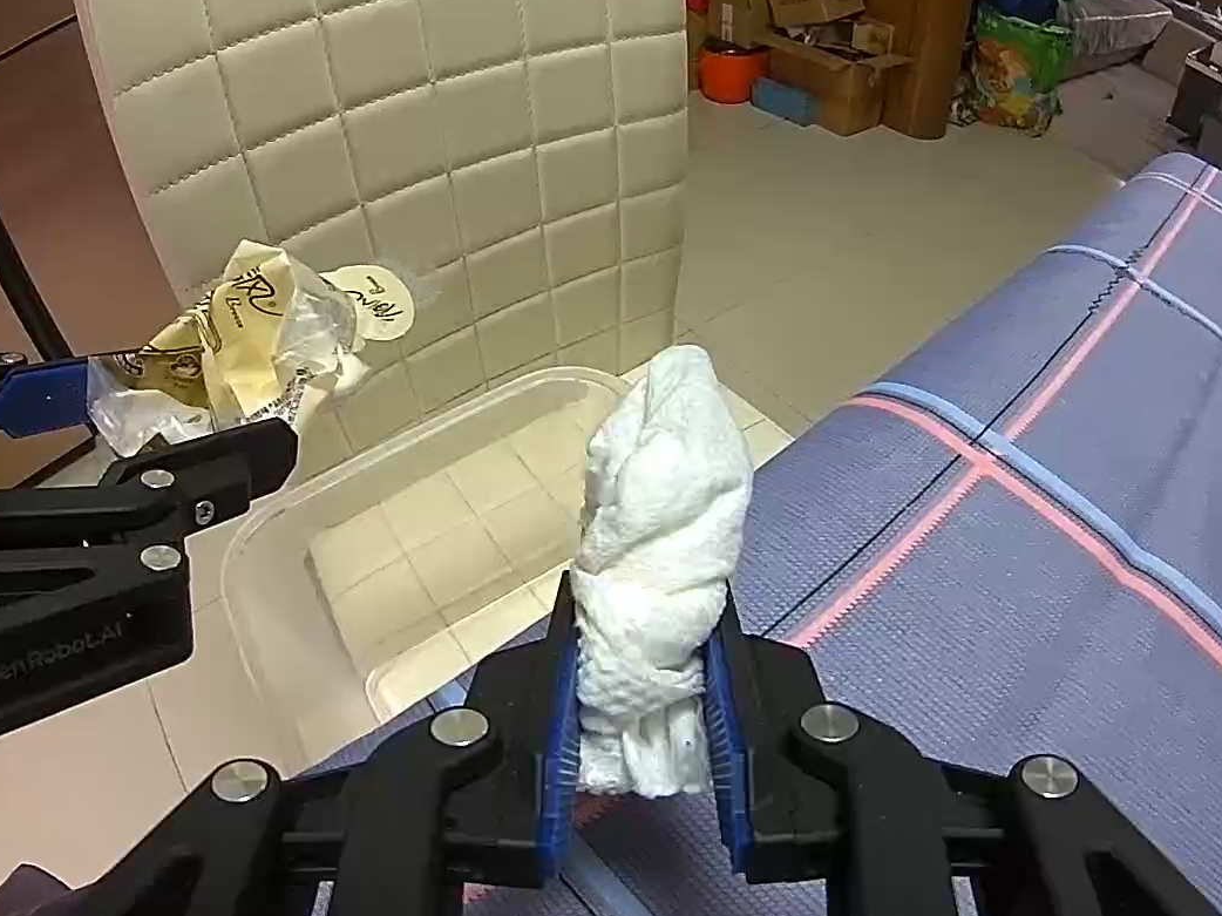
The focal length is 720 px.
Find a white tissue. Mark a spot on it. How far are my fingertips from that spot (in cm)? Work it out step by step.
Where the fingertips would meet: pixel (645, 608), depth ≈ 12.9 cm
White tissue: pixel (671, 469), depth ≈ 10.6 cm
Forward = object depth - fingertip depth = 10.6 - 12.9 = -2.3 cm
Right of the fingertips ≈ 0.4 cm
Down from the fingertips ≈ -2.8 cm
Distance = √(forward² + right² + down²) = √((-2.3)² + 0.4² + (-2.8)²) = 3.6 cm
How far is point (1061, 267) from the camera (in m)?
0.295
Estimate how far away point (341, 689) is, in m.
0.421
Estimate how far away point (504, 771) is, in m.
0.073
